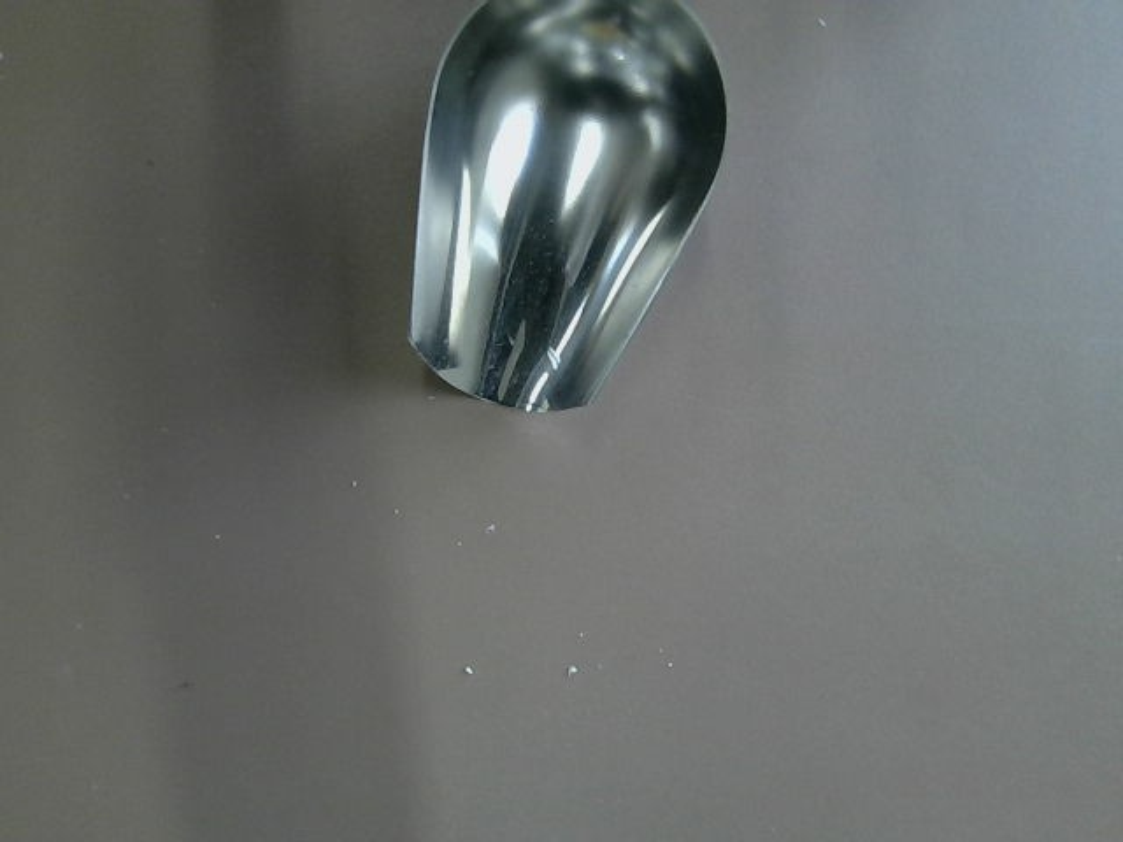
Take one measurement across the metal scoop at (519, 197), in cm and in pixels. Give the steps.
Actual size ≈ 9.3 cm
Edge pixels: (422, 189), (697, 213)
Size in pixels = √((697 - 422)² + (213 - 189)²) = 276 px
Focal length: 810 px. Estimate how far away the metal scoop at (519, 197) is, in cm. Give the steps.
Distance from the camera = focal length × actual size / size in pixels = 810 × 9.3 / 276 = 27.3 cm
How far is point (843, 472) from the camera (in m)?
0.32
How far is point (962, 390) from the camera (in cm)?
31.5
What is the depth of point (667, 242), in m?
0.28
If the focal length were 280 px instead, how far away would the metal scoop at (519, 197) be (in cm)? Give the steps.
Distance from the camera = focal length × actual size / size in pixels = 280 × 9.3 / 276 = 9.4 cm
